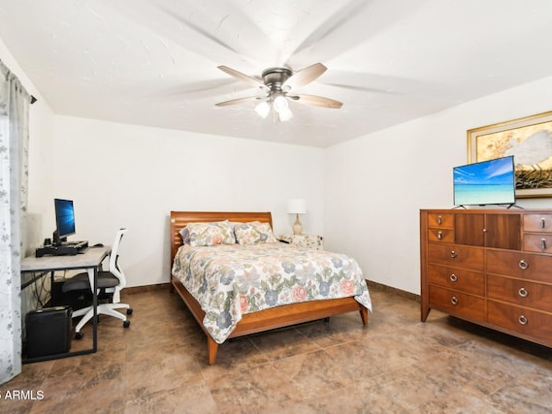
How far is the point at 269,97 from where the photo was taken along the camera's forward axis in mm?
2736

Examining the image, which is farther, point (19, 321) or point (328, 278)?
point (328, 278)

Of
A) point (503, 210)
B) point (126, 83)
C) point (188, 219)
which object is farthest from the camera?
point (188, 219)

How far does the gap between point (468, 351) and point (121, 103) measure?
438 cm

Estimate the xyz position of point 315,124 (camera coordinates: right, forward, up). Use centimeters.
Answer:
(58, 426, 119)

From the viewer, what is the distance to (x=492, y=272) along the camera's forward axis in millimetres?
2587

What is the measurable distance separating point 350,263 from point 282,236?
7.05 ft

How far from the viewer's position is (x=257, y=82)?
94.3 inches

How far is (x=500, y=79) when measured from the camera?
8.96 feet

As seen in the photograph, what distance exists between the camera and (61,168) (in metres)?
4.01

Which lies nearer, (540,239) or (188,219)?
(540,239)

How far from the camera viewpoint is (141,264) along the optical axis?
4.41 m

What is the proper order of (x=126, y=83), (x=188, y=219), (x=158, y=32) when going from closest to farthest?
1. (x=158, y=32)
2. (x=126, y=83)
3. (x=188, y=219)

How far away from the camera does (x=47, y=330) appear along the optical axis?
2.39 metres

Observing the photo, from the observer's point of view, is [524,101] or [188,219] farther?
[188,219]

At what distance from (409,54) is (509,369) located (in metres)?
2.56

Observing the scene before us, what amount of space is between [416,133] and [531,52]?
1677 mm

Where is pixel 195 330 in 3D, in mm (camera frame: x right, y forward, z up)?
(-810, 3001, -1245)

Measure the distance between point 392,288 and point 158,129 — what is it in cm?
422

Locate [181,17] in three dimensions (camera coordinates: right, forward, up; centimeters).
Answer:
(-61, 194, 123)

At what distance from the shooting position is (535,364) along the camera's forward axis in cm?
227

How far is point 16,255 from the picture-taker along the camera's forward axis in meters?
2.14

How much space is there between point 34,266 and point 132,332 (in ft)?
3.62
